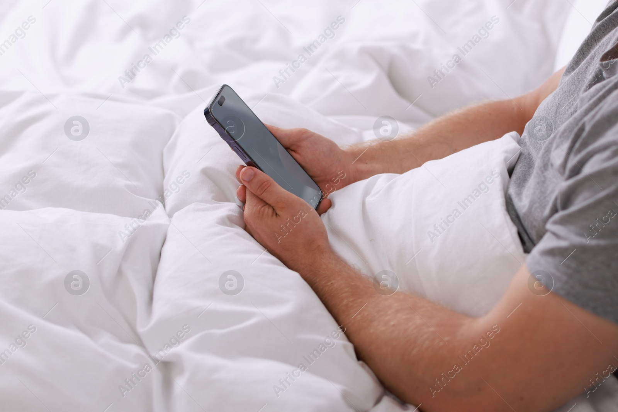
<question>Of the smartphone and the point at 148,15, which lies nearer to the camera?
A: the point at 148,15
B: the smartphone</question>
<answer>B</answer>
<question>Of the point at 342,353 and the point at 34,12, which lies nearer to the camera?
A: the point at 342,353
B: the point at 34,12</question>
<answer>A</answer>
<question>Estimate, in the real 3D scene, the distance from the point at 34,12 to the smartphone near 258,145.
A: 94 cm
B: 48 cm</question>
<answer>B</answer>
